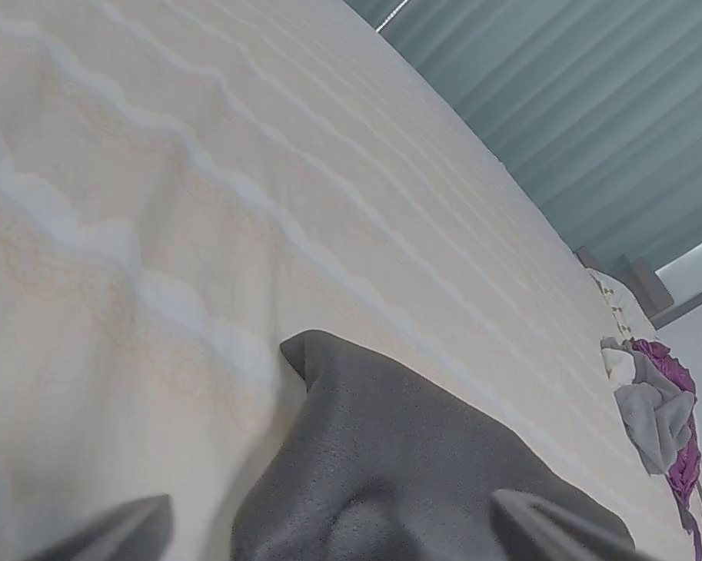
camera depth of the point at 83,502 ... 7.2 cm
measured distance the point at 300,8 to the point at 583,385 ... 68.6 cm
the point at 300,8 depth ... 56.2 cm
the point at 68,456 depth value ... 7.6 cm
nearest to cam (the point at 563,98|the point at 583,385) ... the point at 583,385
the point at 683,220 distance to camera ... 156.8 cm
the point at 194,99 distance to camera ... 20.0 cm
